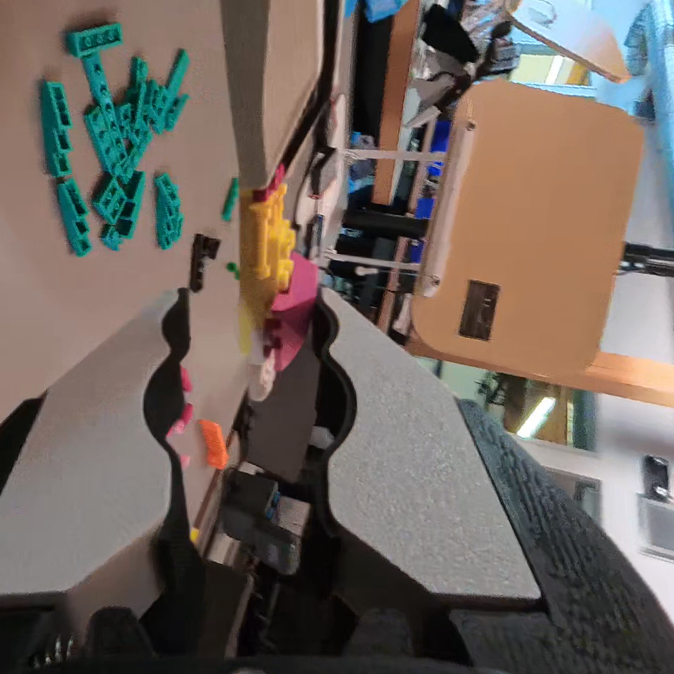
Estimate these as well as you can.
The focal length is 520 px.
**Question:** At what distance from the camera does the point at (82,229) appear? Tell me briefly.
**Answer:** The depth is 8.2 inches.

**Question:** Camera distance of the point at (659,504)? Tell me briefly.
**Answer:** Close to 158.8 inches.

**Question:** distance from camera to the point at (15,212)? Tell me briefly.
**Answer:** The camera is 6.8 inches from the point at (15,212).

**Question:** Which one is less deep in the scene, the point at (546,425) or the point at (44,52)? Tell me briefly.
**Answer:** The point at (44,52), I think.

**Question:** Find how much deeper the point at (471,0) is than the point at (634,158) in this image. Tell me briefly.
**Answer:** The point at (471,0) sits 4.7 inches further back.

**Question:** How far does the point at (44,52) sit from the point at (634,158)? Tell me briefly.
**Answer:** Somewhere around 28.2 inches.

